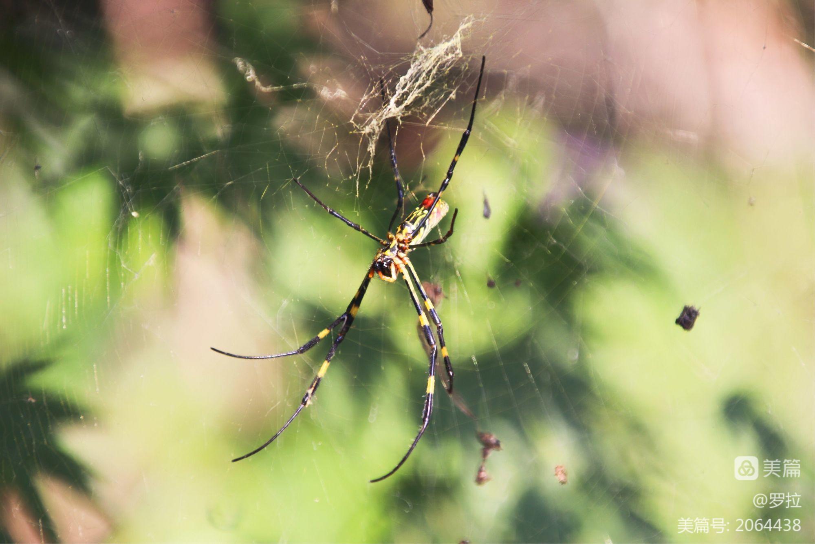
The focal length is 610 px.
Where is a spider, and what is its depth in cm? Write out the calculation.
Position in the image: (389, 272)
Edges: (373, 481), (481, 60)
Apparent size = √((481 - 373)² + (481 - 60)²) = 435 px
True size ≈ 9.2 cm
Depth = focal length · true size / apparent size = 610 · 9.2 / 435 = 12.9 cm
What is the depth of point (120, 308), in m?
0.154
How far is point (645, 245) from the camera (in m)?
0.138
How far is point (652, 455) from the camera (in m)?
0.148
